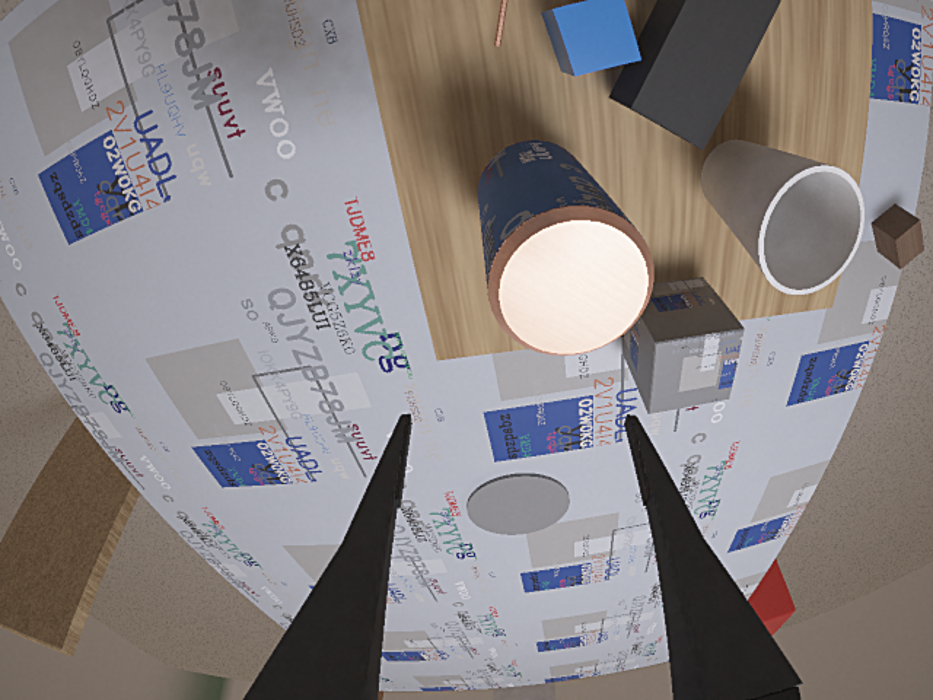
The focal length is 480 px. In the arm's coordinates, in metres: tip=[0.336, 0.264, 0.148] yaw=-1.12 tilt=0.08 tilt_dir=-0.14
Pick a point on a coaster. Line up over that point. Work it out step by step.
Coaster: pixel (518, 503)
Going straight down, the gripper lands at: (503, 304)
Offset right in the image ≈ 0.036 m
Offset up in the image ≈ -0.297 m
Image right, in the arm's axes = (cos(yaw), sin(yaw)) = (cos(-1.12), sin(-1.12)) = (0.436, -0.900)
Image up, in the arm's axes = (-sin(yaw), cos(yaw)) = (0.900, 0.436)
Move = offset right × image right + offset up × image up = 0.036 × (0.436, -0.900) + (-0.297) × (0.900, 0.436) = (-0.252, -0.162) m
New position = tip + move = (0.336, 0.264) + (-0.252, -0.162) = (0.084, 0.102) m
Length of the move = √((-0.252)² + (-0.162)²) = 0.300 m
Lined up before the move (within 0.02 m)? 0.300 ≥ 0.02, so no
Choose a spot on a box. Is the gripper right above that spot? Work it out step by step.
Box: pixel (682, 346)
Going straight down, the gripper lands at: (503, 304)
Offset right in the image ≈ 0.113 m
Offset up in the image ≈ -0.062 m
Image right, in the arm's axes = (cos(yaw), sin(yaw)) = (cos(-1.12), sin(-1.12)) = (0.436, -0.900)
Image up, in the arm's axes = (-sin(yaw), cos(yaw)) = (0.900, 0.436)
Move = offset right × image right + offset up × image up = 0.113 × (0.436, -0.900) + (-0.062) × (0.900, 0.436) = (-0.007, -0.129) m
New position = tip + move = (0.336, 0.264) + (-0.007, -0.129) = (0.329, 0.135) m
Length of the move = √((-0.007)² + (-0.129)²) = 0.129 m
Lined up (within 0.02 m)? 0.129 ≥ 0.02, so no
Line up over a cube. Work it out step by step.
Cube: pixel (591, 35)
Going straight down, the gripper lands at: (503, 304)
Offset right in the image ≈ 0.047 m
Offset up in the image ≈ 0.100 m
Image right, in the arm's axes = (cos(yaw), sin(yaw)) = (cos(-1.12), sin(-1.12)) = (0.436, -0.900)
Image up, in the arm's axes = (-sin(yaw), cos(yaw)) = (0.900, 0.436)
Move = offset right × image right + offset up × image up = 0.047 × (0.436, -0.900) + 0.100 × (0.900, 0.436) = (0.110, 0.001) m
New position = tip + move = (0.336, 0.264) + (0.110, 0.001) = (0.446, 0.265) m
Length of the move = √(0.110² + 0.001²) = 0.110 m
Lined up before the move (within 0.02 m)? 0.110 ≥ 0.02, so no
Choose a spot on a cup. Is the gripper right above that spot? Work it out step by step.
Cup: pixel (799, 220)
Going straight down, the gripper lands at: (503, 304)
Offset right in the image ≈ 0.186 m
Offset up in the image ≈ 0.015 m
Image right, in the arm's axes = (cos(yaw), sin(yaw)) = (cos(-1.12), sin(-1.12)) = (0.436, -0.900)
Image up, in the arm's axes = (-sin(yaw), cos(yaw)) = (0.900, 0.436)
Move = offset right × image right + offset up × image up = 0.186 × (0.436, -0.900) + 0.015 × (0.900, 0.436) = (0.095, -0.161) m
New position = tip + move = (0.336, 0.264) + (0.095, -0.161) = (0.431, 0.103) m
Length of the move = √(0.095² + (-0.161)²) = 0.187 m
Lined up (within 0.02 m)? 0.187 ≥ 0.02, so no
